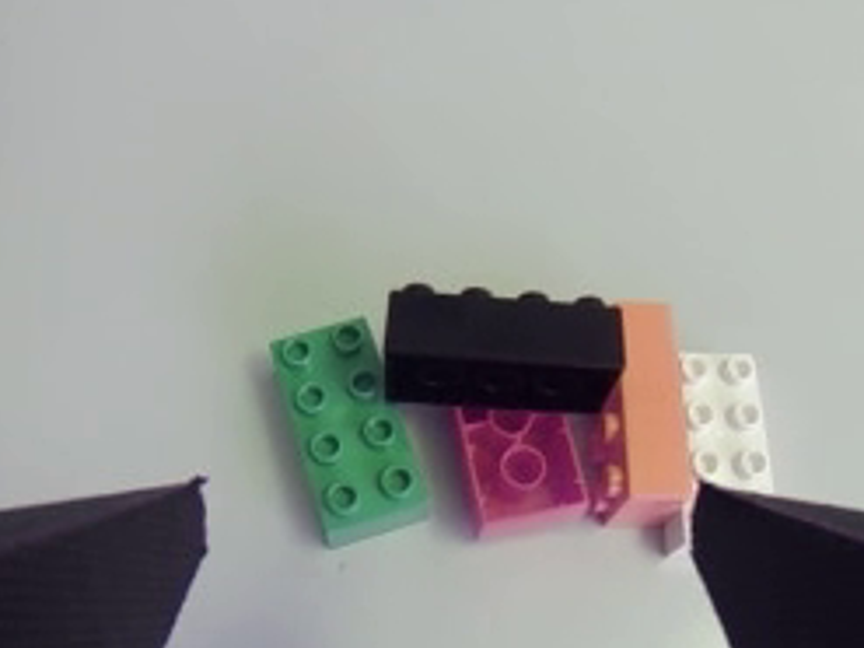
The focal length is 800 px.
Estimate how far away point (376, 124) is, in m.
0.315
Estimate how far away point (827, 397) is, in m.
0.265
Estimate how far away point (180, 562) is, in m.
0.101
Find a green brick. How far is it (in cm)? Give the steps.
Location: (355, 443)
Edges: (298, 447), (397, 414)
Apparent size = √((397 − 298)² + (447 − 414)²) = 104 px
Physical size ≈ 3.0 cm
Distance from the camera = focal length × physical size ÷ apparent size = 800 × 3.0 ÷ 104 = 23.1 cm
